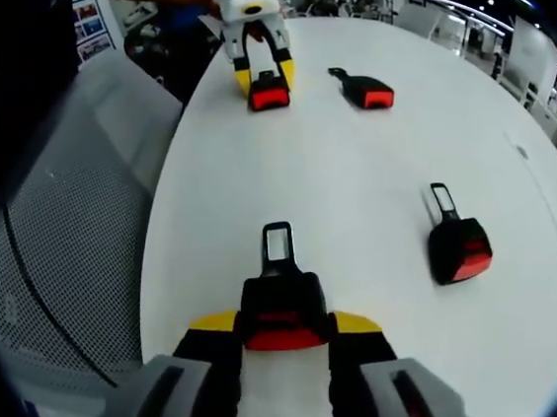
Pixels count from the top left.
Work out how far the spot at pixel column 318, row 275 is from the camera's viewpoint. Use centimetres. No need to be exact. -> Somewhere near 14cm.
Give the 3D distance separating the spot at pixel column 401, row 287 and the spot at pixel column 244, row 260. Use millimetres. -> About 118mm apart.
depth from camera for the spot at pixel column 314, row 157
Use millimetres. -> Depth: 196mm.
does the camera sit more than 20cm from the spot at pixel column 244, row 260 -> Nope.
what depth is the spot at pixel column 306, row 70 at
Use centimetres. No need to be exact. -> Close to 33cm.
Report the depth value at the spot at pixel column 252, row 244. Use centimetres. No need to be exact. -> About 16cm.
